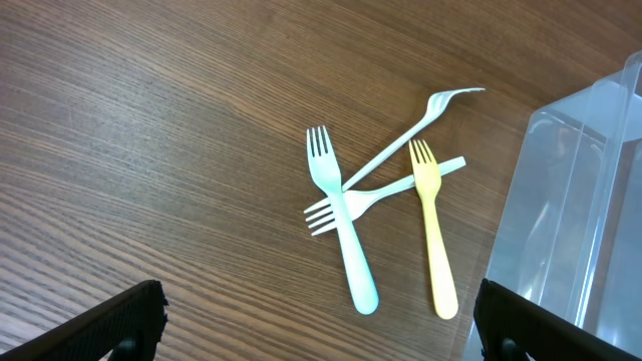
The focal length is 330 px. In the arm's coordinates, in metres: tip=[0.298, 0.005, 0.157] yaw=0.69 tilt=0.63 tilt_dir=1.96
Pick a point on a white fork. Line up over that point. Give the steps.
White fork: pixel (359, 200)
Spot straight below the gripper: (275, 252)
Error right in the image ≈ 0.068 m
Error up in the image ≈ 0.043 m
Image right, in the arm's axes = (cos(yaw), sin(yaw)) = (cos(0.69), sin(0.69)) = (0.771, 0.637)
Image up, in the arm's axes = (-sin(yaw), cos(yaw)) = (-0.637, 0.771)
Move = error right · image right + error up · image up = 0.068 · (0.771, 0.637) + 0.043 · (-0.637, 0.771) = (0.025, 0.076) m
Goal = tip + move = (0.298, 0.005) + (0.025, 0.076) = (0.323, 0.081) m
Distance to move = √(0.025² + 0.076²) = 0.080 m
Lined up before moving (within 0.02 m)? 0.080 ≥ 0.02, so no
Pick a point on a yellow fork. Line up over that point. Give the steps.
Yellow fork: pixel (424, 163)
Spot straight below the gripper: (275, 252)
Error right in the image ≈ 0.130 m
Error up in the image ≈ 0.077 m
Image right, in the arm's axes = (cos(yaw), sin(yaw)) = (cos(0.69), sin(0.69)) = (0.771, 0.637)
Image up, in the arm's axes = (-sin(yaw), cos(yaw)) = (-0.637, 0.771)
Move = error right · image right + error up · image up = 0.130 · (0.771, 0.637) + 0.077 · (-0.637, 0.771) = (0.051, 0.142) m
Goal = tip + move = (0.298, 0.005) + (0.051, 0.142) = (0.349, 0.147) m
Distance to move = √(0.051² + 0.142²) = 0.151 m
Lined up before moving (within 0.02 m)? 0.151 ≥ 0.02, so no
